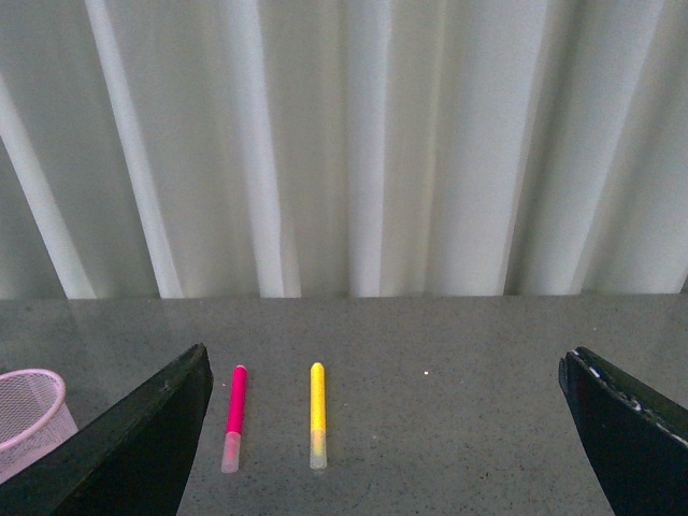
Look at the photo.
You're trying to reach the pink pen located at (234, 418). Move left or right?
a. left
b. right
a
From where this photo was taken, how far away is the pink pen located at (234, 418)?
a. 0.199 metres
b. 0.434 metres
b
What's the image-vertical offset of the pink pen located at (234, 418) from the gripper's line in the wrist camera?
a. down 0.285 metres
b. up 0.285 metres
a
